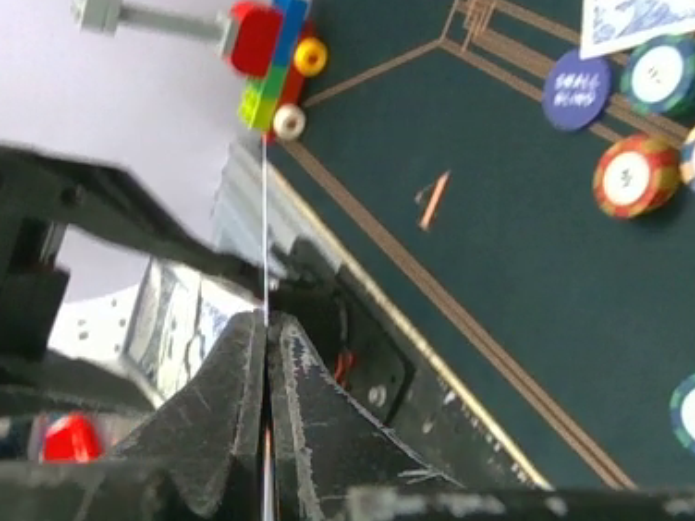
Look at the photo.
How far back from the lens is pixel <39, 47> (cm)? approximately 71.9 cm
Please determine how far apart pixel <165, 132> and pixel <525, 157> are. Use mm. approximately 440 mm
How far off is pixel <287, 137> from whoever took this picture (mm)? approximately 770 mm
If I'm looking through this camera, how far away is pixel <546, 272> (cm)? approximately 49.1 cm
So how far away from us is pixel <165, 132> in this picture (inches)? approximately 32.4 in
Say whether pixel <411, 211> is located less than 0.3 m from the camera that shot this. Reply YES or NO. NO
